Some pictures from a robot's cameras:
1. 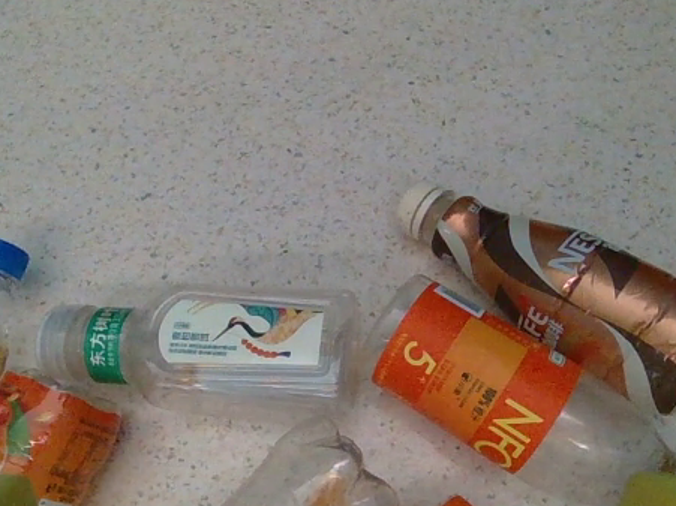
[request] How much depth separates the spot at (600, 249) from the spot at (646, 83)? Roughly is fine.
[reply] 4 in
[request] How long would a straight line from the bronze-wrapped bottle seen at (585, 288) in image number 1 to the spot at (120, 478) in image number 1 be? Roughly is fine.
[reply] 10 in
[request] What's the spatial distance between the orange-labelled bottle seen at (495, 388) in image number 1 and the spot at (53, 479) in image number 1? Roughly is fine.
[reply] 8 in
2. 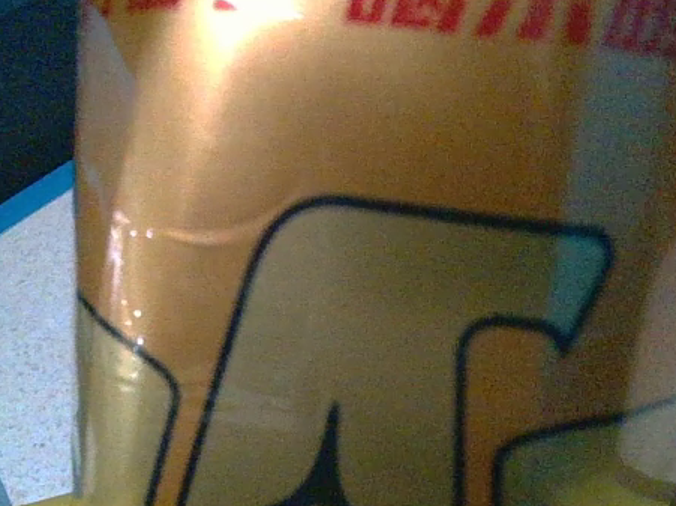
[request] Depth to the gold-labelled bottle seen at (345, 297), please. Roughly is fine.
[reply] 2 in
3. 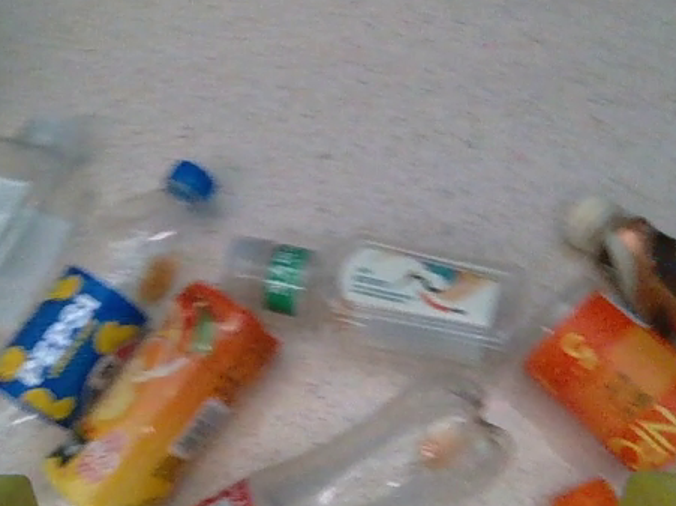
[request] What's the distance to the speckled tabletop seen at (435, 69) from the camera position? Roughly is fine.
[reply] 17 in
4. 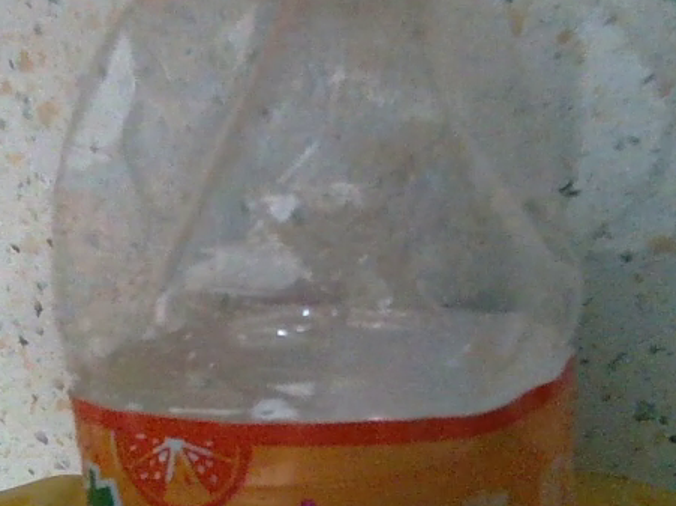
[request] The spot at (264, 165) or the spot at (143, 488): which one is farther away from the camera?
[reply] The spot at (264, 165)
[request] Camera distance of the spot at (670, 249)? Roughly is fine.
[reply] 3 in
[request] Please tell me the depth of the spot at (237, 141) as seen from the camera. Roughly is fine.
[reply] 4 in
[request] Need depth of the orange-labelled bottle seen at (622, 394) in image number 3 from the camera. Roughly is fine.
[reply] 10 in
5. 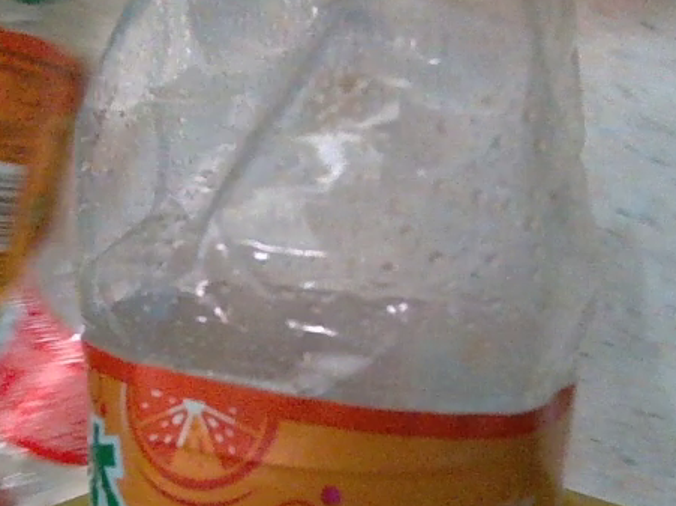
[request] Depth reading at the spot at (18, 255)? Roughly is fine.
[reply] 9 in
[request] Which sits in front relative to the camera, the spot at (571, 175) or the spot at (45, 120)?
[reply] The spot at (571, 175)
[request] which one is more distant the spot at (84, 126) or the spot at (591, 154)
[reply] The spot at (84, 126)
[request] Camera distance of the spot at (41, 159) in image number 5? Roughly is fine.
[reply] 9 in
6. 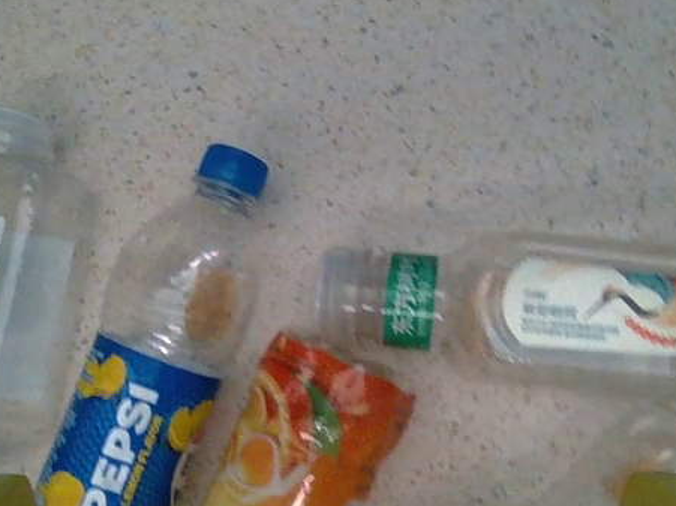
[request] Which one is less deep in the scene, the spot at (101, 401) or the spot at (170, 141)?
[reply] The spot at (101, 401)
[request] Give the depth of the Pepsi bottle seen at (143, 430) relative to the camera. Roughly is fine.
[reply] 9 in
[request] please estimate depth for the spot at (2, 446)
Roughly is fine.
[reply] 10 in
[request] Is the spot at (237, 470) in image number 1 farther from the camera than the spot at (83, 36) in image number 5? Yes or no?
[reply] Yes
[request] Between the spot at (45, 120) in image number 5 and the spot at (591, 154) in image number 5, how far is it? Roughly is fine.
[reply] 7 in
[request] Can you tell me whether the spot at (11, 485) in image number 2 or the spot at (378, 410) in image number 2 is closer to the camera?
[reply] The spot at (378, 410) in image number 2
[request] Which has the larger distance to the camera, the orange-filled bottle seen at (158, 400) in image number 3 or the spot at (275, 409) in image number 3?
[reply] The spot at (275, 409) in image number 3
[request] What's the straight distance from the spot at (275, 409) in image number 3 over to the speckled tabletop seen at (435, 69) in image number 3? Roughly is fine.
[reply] 11 in
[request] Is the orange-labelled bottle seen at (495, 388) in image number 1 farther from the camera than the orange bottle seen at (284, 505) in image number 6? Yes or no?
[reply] Yes
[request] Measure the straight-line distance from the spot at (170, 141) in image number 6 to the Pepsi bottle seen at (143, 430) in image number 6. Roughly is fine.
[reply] 6 in
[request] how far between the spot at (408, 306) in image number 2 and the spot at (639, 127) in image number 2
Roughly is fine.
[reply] 1 in
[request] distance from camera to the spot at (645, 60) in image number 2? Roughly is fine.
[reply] 2 in
